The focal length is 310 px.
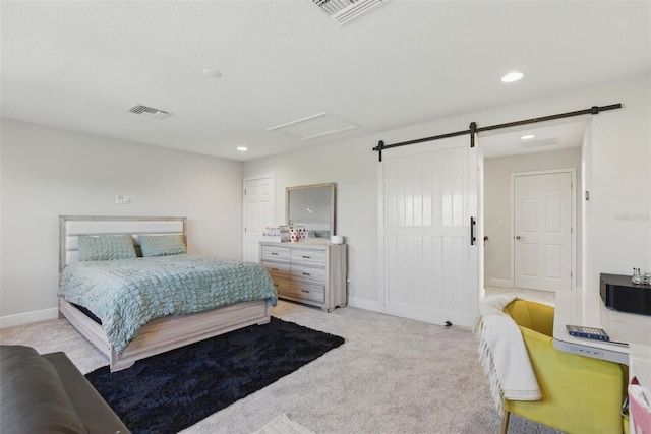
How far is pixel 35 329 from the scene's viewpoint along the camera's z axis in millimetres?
3432

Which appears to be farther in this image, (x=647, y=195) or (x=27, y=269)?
(x=27, y=269)

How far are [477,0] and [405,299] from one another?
3.08 metres

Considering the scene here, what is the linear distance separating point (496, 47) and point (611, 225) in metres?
1.77

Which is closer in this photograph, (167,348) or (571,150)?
(167,348)

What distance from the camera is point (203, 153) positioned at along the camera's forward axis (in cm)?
534

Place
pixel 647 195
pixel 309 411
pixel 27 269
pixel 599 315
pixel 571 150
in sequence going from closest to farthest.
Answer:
1. pixel 599 315
2. pixel 309 411
3. pixel 647 195
4. pixel 27 269
5. pixel 571 150

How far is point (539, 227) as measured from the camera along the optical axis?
5133mm

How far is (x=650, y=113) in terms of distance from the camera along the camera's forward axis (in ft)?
8.11

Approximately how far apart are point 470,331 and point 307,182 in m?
2.97

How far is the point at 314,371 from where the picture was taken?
8.07ft

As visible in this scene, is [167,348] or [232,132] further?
[232,132]

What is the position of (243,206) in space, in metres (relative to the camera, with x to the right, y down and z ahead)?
(-1.55, -0.19, 5.96)

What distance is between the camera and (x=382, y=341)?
3096mm

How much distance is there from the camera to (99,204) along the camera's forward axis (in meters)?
4.21

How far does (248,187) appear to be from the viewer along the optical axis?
5871mm

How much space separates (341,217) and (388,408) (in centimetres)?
281

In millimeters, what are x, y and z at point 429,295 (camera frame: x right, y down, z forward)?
(1214, 912, 3658)

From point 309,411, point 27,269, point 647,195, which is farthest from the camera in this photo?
point 27,269

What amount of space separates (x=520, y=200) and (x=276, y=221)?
163 inches

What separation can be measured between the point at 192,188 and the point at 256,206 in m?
1.11

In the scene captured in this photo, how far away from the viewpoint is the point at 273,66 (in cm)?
235

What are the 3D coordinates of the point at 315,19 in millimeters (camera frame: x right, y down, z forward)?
(-56, -1143, 1820)
